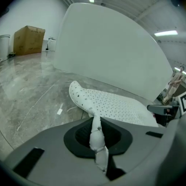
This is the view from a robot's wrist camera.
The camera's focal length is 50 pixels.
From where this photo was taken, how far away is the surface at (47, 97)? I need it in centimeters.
17.3

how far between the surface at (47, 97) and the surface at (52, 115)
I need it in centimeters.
7.9

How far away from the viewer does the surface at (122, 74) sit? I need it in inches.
15.5

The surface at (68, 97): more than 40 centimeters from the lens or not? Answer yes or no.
No.

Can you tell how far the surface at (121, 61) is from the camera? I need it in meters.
0.336

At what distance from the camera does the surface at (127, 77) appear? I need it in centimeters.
40.6

